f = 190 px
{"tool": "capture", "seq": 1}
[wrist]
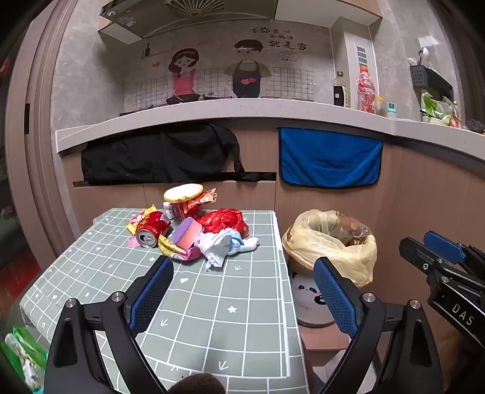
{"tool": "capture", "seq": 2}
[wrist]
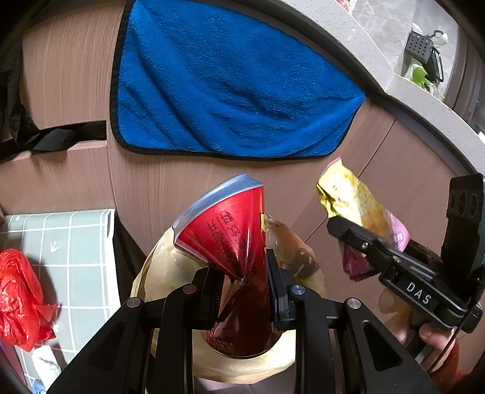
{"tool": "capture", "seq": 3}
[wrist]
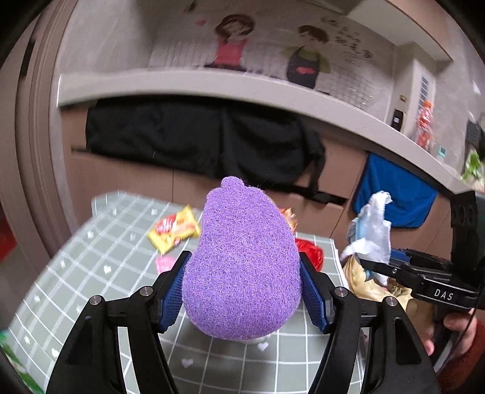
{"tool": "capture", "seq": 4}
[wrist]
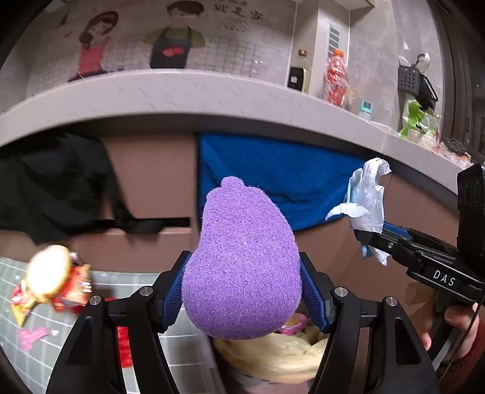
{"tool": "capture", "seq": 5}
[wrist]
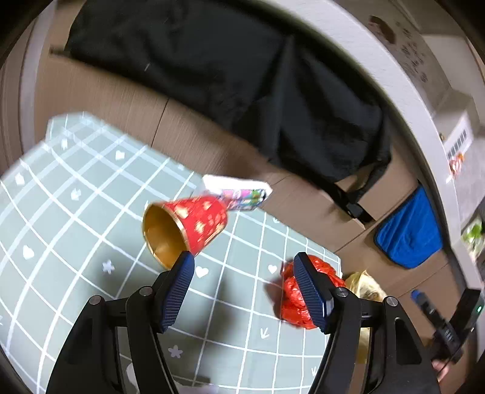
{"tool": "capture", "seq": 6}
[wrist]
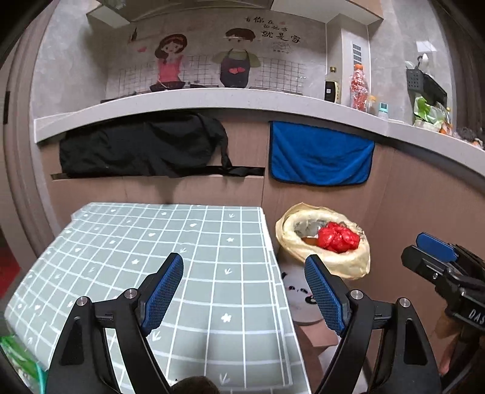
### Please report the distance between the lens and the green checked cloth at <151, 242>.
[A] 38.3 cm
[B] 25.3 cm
[A] 38.3 cm

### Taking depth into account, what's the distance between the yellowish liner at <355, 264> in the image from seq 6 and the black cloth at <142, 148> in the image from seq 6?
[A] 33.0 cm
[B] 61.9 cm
[B] 61.9 cm

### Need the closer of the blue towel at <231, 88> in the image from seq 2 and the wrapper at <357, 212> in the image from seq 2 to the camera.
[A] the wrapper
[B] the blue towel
[A] the wrapper

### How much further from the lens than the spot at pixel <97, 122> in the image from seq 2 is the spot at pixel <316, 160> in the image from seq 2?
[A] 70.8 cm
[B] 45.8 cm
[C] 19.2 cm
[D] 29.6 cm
[C] 19.2 cm

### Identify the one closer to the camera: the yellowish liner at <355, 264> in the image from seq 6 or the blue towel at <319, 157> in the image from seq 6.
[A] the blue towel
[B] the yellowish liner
[B] the yellowish liner

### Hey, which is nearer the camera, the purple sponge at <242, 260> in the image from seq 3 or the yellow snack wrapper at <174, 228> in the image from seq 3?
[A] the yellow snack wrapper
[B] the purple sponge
[B] the purple sponge

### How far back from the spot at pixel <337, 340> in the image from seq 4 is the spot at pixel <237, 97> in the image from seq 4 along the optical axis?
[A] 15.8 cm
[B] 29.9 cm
[A] 15.8 cm

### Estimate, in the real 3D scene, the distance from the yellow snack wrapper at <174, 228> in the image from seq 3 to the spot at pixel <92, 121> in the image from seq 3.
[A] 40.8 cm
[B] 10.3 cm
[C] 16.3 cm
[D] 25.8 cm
[A] 40.8 cm

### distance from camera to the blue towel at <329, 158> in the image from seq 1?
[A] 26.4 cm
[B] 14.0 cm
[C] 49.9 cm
[C] 49.9 cm

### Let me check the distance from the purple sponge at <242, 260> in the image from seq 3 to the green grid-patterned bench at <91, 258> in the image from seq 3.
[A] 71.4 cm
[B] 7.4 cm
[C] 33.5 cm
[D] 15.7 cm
[C] 33.5 cm

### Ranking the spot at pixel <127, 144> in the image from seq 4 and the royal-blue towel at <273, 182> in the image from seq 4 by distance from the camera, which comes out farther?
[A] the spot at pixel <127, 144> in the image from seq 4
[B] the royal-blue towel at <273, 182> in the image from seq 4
[B] the royal-blue towel at <273, 182> in the image from seq 4

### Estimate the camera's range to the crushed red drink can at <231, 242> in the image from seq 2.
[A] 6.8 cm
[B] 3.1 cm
[A] 6.8 cm

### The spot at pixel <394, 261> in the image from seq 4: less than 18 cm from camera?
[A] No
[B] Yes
[A] No

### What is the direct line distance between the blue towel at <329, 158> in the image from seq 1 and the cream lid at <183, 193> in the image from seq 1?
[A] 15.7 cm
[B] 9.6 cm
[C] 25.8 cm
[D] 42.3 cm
[D] 42.3 cm

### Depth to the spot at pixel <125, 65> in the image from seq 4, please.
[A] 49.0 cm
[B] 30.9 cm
[A] 49.0 cm

